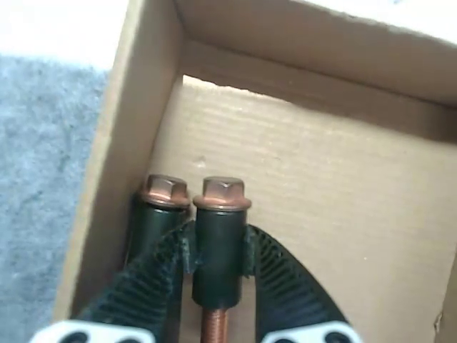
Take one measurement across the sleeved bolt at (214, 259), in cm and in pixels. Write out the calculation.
True span ≈ 1.8 cm
Edge pixels: (195, 259), (244, 260)
Apparent span = √((244 − 195)² + (260 − 259)²) = 49 px
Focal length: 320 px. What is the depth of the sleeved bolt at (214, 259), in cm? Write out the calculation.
Depth = focal length × true span ÷ apparent span = 320 × 1.8 ÷ 49 = 11.8 cm
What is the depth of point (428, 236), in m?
0.149
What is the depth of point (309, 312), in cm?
8.2
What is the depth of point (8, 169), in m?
0.135
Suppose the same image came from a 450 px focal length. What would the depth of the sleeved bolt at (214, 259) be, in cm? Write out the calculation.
Depth = focal length × true span ÷ apparent span = 450 × 1.8 ÷ 49 = 16.5 cm
